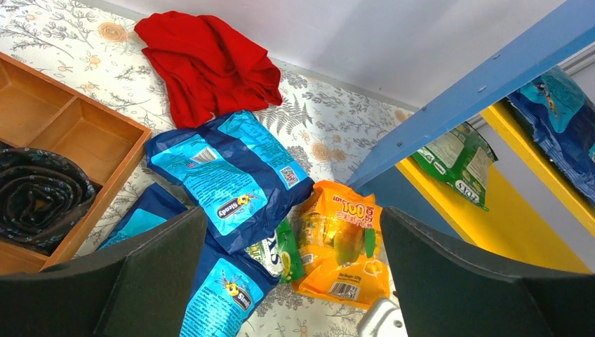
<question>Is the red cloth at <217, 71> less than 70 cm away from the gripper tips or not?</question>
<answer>Yes</answer>
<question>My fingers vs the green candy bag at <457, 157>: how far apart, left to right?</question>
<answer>Probably 24.3 cm to the right.</answer>
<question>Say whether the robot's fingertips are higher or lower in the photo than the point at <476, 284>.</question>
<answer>The robot's fingertips are higher in the photo.</answer>
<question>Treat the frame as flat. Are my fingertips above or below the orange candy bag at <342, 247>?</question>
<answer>The fingertips appear above the orange candy bag at <342, 247> in the frame.</answer>
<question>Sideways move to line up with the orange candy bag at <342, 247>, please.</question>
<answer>That's 6.2 cm to the right.</answer>
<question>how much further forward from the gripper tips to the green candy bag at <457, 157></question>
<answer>About 22.8 cm, forward only.</answer>
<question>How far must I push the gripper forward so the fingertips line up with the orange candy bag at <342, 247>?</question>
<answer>About 10.7 cm along the axis.</answer>
